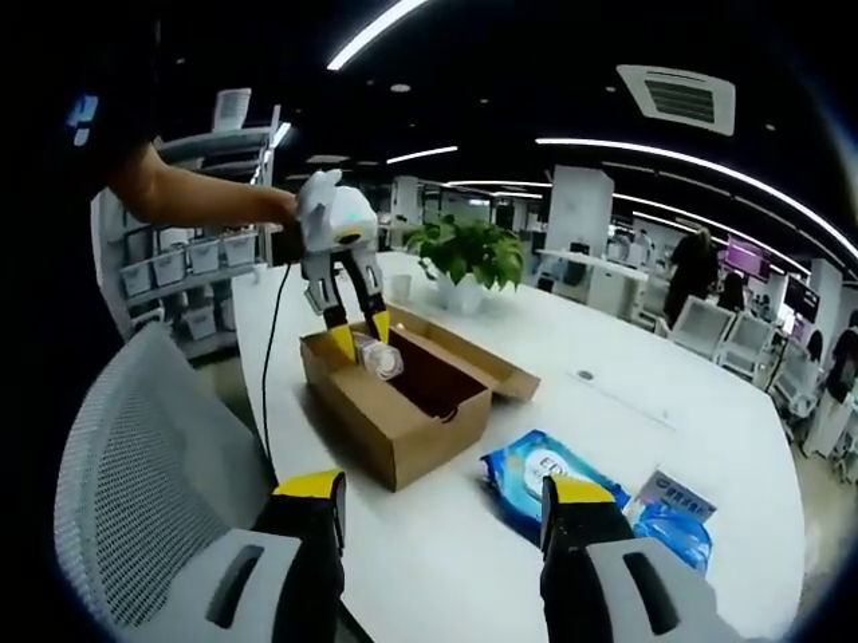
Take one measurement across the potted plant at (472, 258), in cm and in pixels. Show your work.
True size: about 24.3 cm
Endpoints: (446, 215), (490, 288)
Size in pixels = sqrt((490 - 446)^2 + (288 - 215)^2) = 85 px
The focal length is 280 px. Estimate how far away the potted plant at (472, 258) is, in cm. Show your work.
Depth = focal length * true size / size in pixels = 280 * 24.3 / 85 = 80.0 cm
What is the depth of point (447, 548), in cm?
23.5
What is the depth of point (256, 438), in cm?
34.2
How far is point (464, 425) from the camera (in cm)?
33.5
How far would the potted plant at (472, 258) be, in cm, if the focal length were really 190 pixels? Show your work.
Depth = focal length * true size / size in pixels = 190 * 24.3 / 85 = 54.3 cm
